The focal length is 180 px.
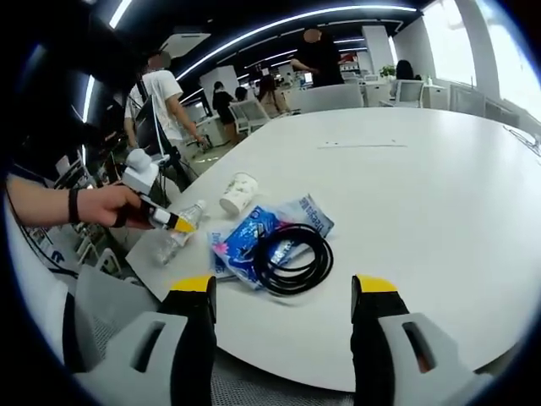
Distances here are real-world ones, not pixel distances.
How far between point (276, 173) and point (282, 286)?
0.333 meters

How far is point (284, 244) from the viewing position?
0.881 ft

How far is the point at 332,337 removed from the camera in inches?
5.90

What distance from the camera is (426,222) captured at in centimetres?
22.2

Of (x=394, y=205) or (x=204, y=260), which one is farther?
(x=204, y=260)

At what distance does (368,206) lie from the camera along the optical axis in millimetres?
297

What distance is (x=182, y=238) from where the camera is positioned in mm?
332

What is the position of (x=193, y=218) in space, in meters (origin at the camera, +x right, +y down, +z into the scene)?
(-0.188, 0.046, 0.358)

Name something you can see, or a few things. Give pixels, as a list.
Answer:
- black cable coil (290, 255)

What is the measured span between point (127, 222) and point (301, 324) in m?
0.356

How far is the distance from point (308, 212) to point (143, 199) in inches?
11.94

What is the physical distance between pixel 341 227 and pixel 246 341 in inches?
8.94

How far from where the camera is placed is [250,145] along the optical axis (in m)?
0.797

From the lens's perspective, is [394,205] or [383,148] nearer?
[394,205]

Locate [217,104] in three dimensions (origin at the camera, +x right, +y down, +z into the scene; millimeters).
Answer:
(-1247, -1898, 3127)

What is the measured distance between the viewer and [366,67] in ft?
13.279

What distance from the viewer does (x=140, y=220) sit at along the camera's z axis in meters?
0.273

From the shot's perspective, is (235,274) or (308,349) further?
(235,274)
